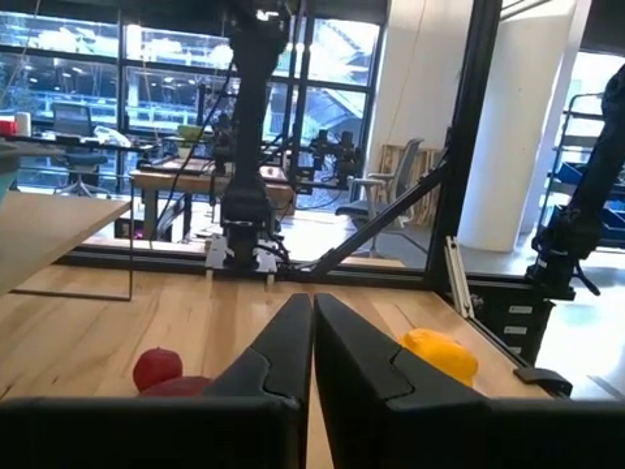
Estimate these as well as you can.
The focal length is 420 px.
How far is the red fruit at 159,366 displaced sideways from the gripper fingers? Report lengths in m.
left by 0.123 m
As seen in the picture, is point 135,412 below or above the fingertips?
below
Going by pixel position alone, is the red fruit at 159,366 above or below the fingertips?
below
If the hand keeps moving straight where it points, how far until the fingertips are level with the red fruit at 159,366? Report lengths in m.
approx. 0.233 m
